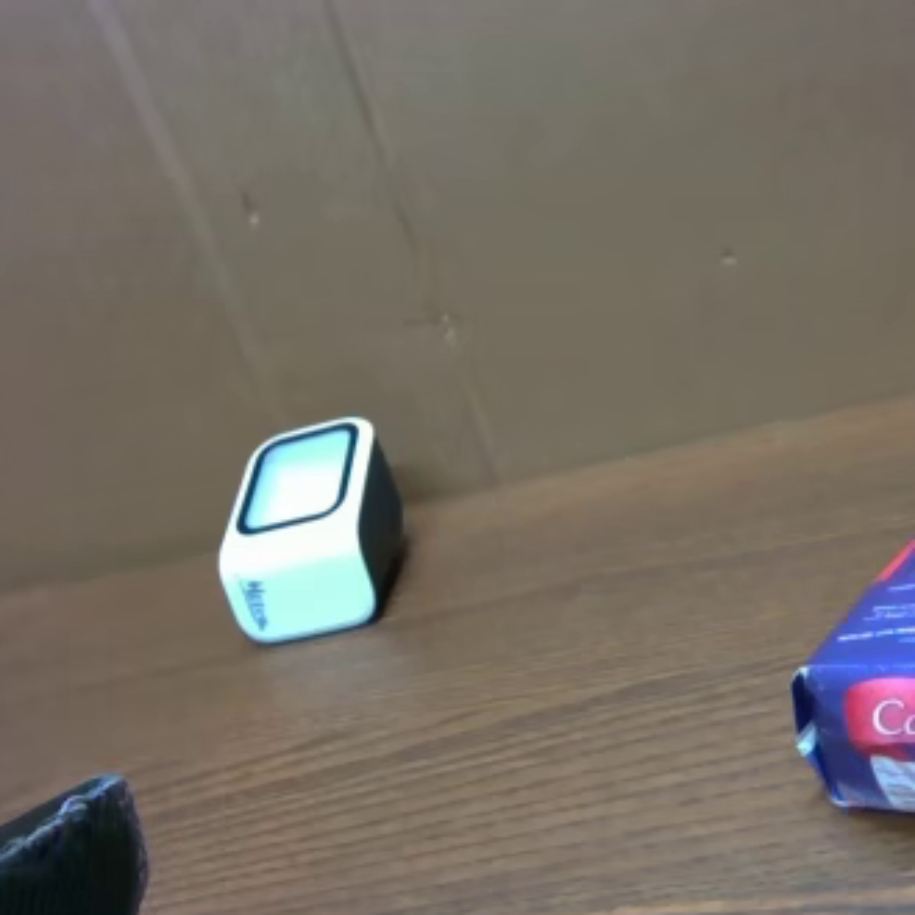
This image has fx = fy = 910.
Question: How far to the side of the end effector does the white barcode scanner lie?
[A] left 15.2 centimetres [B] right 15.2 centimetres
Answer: A

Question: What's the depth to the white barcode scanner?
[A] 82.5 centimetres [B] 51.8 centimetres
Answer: B

